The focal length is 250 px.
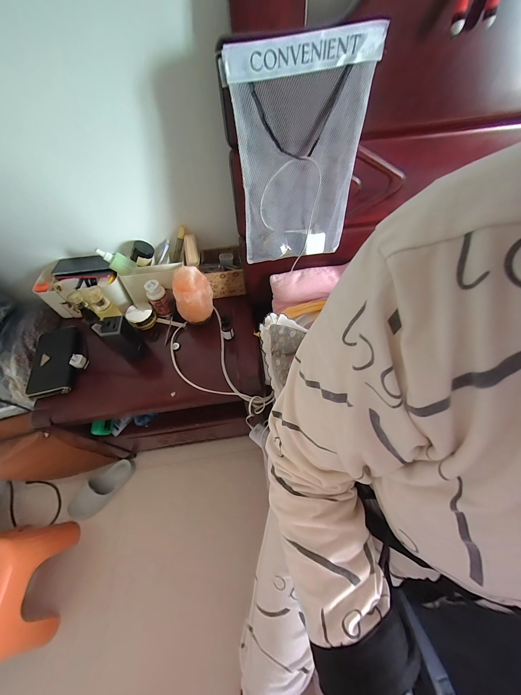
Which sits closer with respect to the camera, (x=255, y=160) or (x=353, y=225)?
(x=255, y=160)

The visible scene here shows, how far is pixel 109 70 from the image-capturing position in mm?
462

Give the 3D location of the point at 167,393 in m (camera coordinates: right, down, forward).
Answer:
(-0.240, 0.118, 0.648)

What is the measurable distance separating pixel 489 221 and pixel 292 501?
0.851 ft

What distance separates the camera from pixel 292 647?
1.318 feet

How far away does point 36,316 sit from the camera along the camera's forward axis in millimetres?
779

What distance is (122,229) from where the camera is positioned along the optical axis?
72.3cm

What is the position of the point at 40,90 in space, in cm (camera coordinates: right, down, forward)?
(-42.8, -50.0, 48.9)

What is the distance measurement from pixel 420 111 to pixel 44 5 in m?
0.730

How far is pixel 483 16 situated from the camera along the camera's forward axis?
0.399m

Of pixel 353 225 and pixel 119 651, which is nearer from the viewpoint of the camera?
pixel 353 225

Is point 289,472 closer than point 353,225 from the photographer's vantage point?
Yes

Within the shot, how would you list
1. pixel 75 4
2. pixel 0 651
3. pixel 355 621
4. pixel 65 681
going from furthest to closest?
pixel 65 681, pixel 0 651, pixel 75 4, pixel 355 621

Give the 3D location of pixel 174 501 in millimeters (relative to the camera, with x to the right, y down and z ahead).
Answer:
(-357, 642, 1048)

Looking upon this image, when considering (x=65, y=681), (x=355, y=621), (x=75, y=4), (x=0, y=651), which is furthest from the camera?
(x=65, y=681)

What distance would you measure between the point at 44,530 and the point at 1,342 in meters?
0.661

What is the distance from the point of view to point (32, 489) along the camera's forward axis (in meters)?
1.007

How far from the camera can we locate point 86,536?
3.023 ft

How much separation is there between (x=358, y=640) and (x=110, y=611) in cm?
111.2

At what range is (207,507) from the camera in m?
1.074

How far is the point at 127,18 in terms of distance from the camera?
1.339 feet

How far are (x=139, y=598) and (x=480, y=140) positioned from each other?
5.264 ft

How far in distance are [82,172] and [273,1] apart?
1.729 feet
